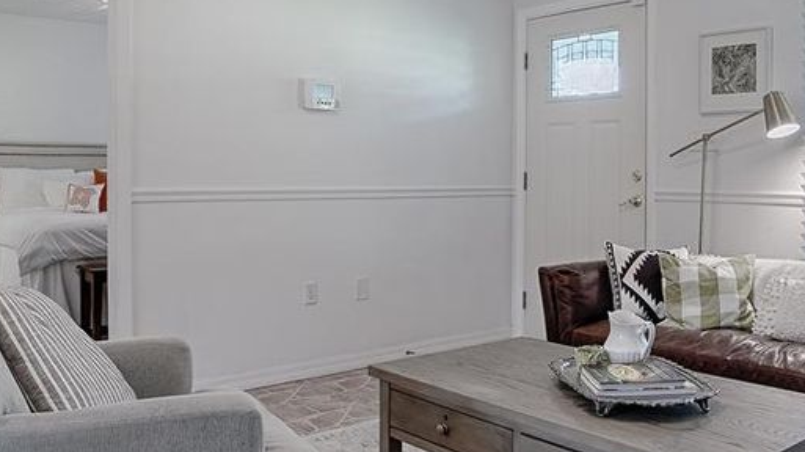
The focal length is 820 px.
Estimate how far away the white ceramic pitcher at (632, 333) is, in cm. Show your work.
Edge pixels: (628, 310), (628, 363)
Physical size ≈ 15.0 cm
Apparent size = 363 - 310 = 53 px
Depth = focal length · physical size / apparent size = 820 · 15.0 / 53 = 232.1 cm
